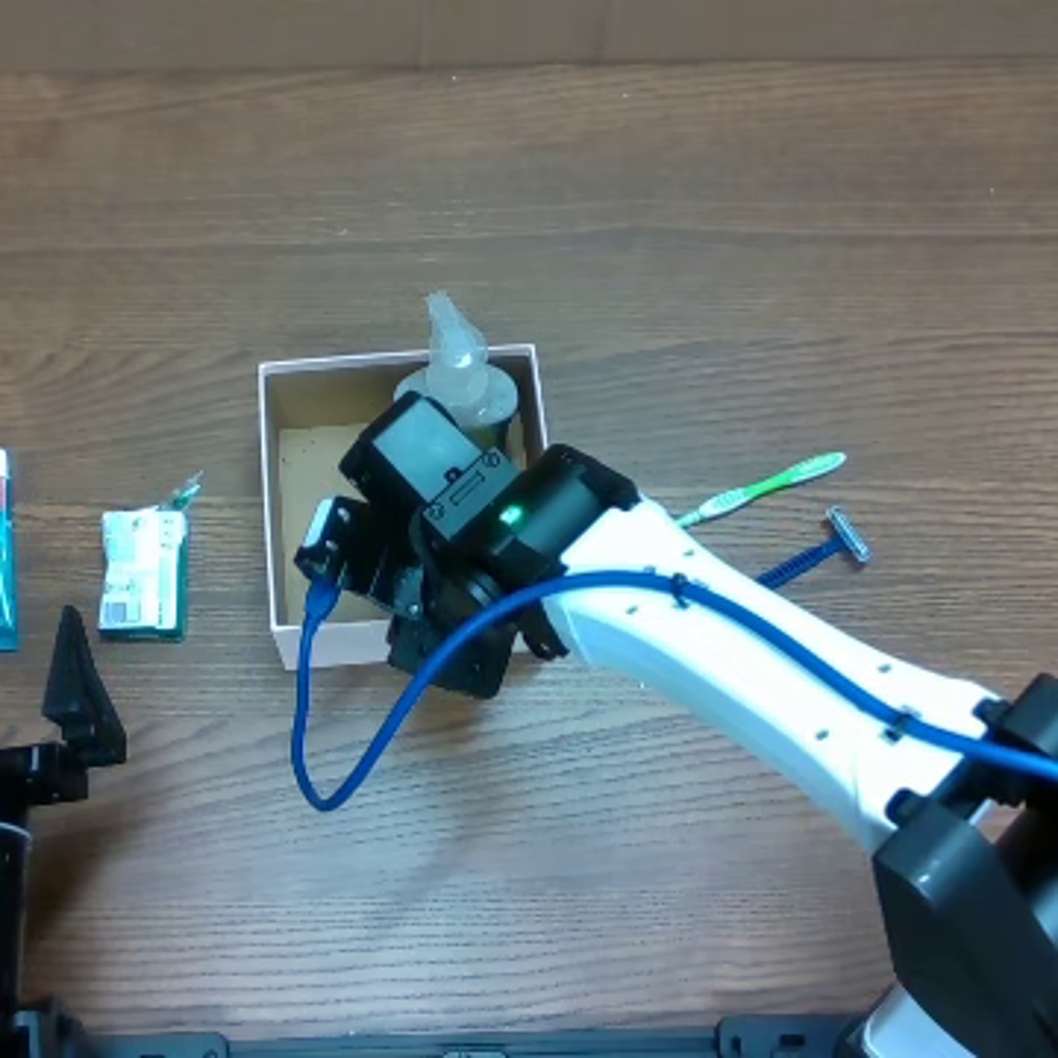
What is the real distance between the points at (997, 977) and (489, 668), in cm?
35.2
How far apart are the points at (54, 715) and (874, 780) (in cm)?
41.1
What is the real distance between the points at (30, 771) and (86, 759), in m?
0.057
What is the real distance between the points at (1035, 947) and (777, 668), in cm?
12.4
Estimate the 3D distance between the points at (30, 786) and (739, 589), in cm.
38.8
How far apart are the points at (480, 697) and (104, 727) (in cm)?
20.4
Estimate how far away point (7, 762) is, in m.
0.676
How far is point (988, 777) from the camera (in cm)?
47.1
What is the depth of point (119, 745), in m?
0.729
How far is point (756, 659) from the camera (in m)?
0.499
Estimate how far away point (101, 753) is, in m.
0.725
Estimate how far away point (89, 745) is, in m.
0.710
